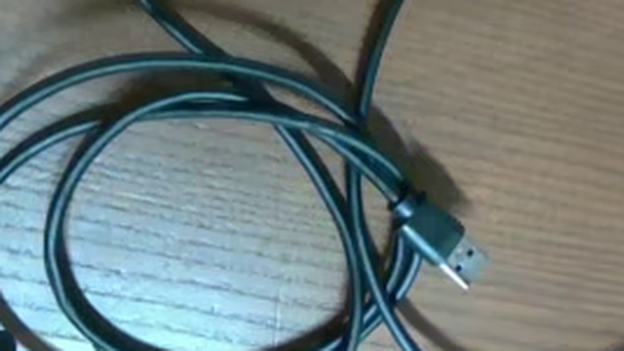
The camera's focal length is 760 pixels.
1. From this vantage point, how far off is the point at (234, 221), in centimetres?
~23.1 centimetres
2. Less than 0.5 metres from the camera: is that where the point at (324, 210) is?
yes
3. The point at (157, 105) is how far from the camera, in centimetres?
~21.4 centimetres
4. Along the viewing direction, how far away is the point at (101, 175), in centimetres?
~21.9 centimetres
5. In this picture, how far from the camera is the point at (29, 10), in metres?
~0.205 metres
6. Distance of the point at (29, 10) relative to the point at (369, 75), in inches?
~3.9 inches
